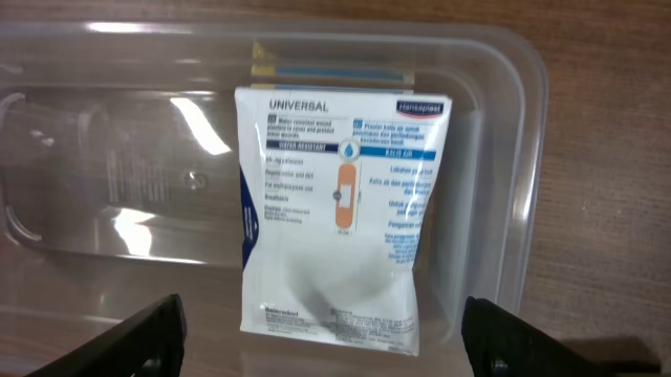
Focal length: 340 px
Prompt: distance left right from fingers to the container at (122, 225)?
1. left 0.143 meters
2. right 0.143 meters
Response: 1.

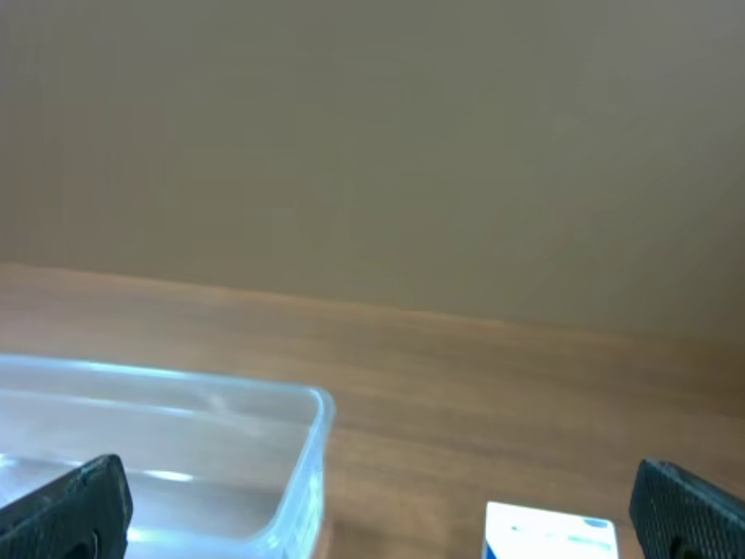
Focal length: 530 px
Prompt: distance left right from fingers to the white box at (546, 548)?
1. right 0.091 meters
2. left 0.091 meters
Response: 1.

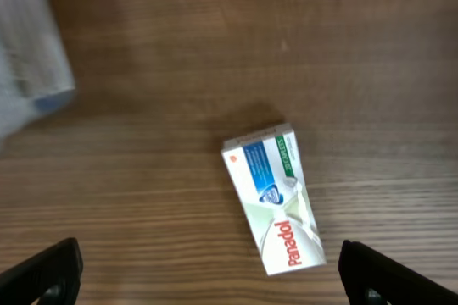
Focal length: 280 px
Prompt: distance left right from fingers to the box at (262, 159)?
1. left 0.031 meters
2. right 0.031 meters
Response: 2.

